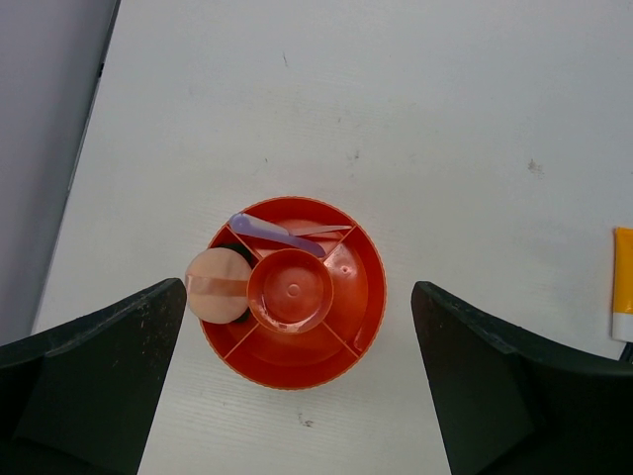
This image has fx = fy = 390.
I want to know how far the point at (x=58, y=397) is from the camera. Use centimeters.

About 7.7 centimeters.

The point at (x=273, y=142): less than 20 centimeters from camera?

No.

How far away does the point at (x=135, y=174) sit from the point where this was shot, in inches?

About 15.8 inches.

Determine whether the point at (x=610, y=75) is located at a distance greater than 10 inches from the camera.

Yes.

